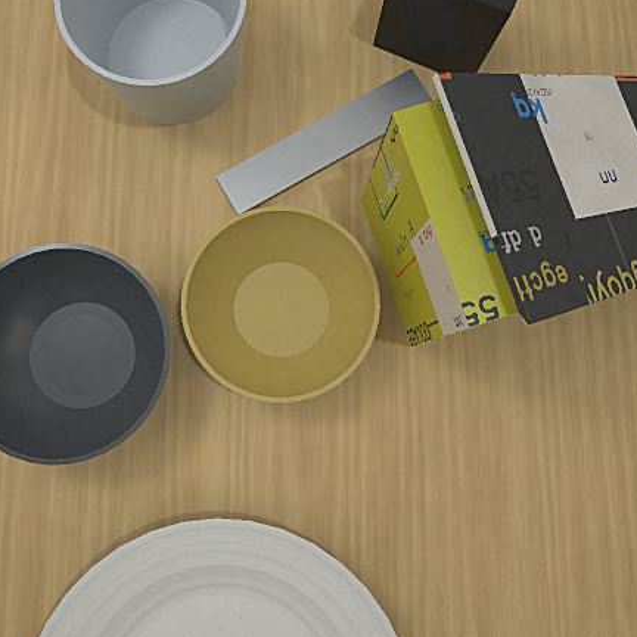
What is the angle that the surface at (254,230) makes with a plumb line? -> 36°
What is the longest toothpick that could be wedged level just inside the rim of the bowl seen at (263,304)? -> 4.1 inches
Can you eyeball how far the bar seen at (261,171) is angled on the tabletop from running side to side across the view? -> 30°
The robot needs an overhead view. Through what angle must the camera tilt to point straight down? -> 7°
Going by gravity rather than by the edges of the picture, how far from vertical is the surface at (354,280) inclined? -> 38°
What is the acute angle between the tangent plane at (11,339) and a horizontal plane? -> 45°
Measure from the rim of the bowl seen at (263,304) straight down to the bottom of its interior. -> 1.1 inches
